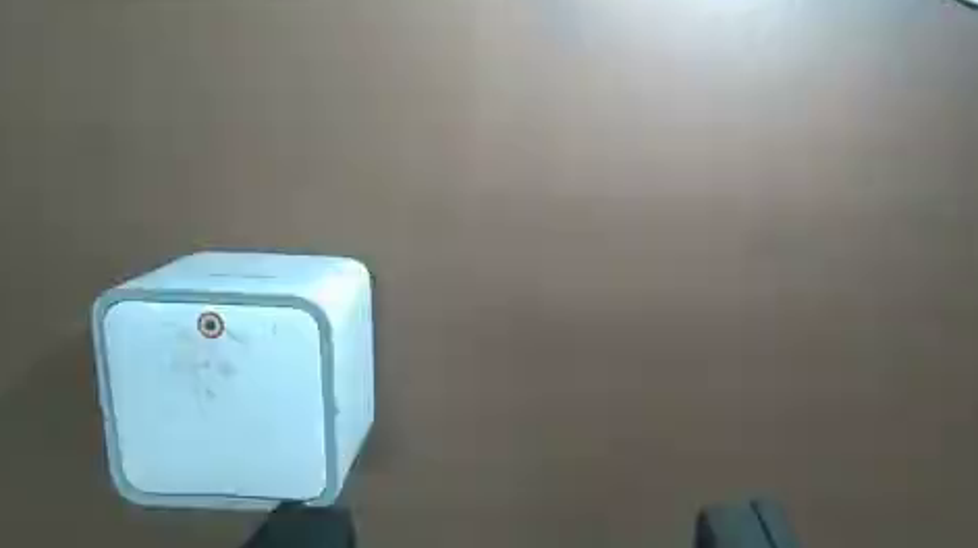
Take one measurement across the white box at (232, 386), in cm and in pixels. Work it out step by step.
Physical size ~ 17.2 cm
Opposite edges: (232, 254), (232, 507)
Apparent size = 507 - 254 = 253 px
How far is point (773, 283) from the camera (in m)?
0.60
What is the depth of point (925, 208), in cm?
58.7
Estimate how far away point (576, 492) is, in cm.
65.1
